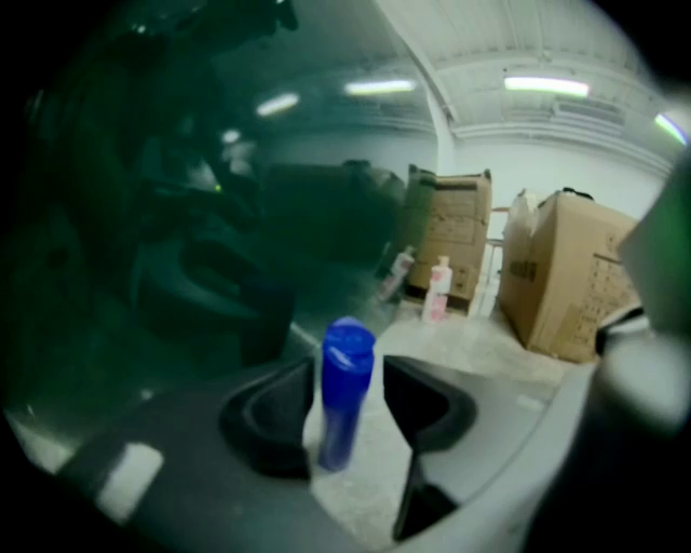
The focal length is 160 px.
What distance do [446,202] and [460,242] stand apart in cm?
15.2

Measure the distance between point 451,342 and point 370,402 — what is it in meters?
0.283

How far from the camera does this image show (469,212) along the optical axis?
461 millimetres

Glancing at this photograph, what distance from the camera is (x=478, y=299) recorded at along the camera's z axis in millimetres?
741

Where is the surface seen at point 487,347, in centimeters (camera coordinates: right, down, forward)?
(37.3, 18.8, 33.2)

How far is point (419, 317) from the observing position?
514 mm

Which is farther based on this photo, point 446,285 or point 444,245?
point 444,245

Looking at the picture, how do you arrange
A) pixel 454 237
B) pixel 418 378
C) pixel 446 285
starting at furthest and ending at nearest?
pixel 454 237
pixel 446 285
pixel 418 378

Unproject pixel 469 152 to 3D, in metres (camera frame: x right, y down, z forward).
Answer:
(2.182, -2.212, 2.074)

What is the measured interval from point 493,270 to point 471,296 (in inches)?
55.20

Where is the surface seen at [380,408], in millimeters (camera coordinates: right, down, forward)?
(50, 195, 198)

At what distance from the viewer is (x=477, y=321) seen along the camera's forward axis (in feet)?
1.598

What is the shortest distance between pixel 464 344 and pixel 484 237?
0.359 m

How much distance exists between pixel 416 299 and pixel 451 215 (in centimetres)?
35.6

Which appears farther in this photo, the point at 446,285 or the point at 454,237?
the point at 454,237

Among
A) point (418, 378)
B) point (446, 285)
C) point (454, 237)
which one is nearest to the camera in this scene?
point (418, 378)

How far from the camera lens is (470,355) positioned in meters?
0.307

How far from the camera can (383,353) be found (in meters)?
0.325

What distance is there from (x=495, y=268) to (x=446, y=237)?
1448 millimetres

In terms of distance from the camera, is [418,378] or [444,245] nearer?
[418,378]

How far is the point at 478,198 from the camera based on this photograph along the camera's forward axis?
0.427 metres

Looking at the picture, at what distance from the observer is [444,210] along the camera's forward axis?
0.516m

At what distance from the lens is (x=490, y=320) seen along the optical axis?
49.2cm
